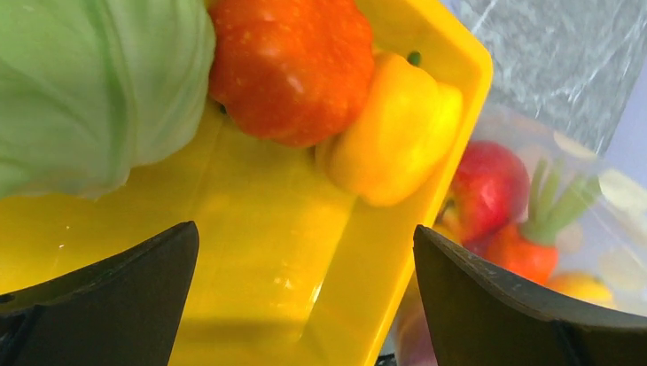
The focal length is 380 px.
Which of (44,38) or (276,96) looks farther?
(276,96)

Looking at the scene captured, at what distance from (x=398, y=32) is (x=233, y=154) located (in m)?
0.11

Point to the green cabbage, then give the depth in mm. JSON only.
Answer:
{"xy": [61, 77], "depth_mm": 94}

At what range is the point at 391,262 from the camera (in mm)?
243

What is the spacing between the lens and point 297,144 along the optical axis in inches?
7.08

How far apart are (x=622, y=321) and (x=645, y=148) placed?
65.7 cm

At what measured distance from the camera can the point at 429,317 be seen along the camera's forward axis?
12.3 centimetres

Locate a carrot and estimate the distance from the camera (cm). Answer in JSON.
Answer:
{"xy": [522, 248], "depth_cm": 25.6}

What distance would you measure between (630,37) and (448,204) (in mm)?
440

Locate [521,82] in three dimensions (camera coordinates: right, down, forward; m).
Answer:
(0.196, -0.099, 0.378)

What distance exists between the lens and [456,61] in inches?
8.96

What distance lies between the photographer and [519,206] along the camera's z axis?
0.858ft

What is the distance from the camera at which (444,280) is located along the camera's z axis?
4.29 inches

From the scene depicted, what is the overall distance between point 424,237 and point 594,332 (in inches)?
3.16

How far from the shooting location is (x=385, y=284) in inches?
9.58

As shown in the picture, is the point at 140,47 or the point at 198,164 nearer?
the point at 140,47

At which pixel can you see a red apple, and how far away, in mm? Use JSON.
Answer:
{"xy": [487, 187], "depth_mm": 272}

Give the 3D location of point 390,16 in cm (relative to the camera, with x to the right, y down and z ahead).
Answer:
(3.5, -8.7, 20.1)

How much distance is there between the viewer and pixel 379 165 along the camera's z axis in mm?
204

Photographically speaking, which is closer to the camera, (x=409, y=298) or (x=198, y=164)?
(x=198, y=164)
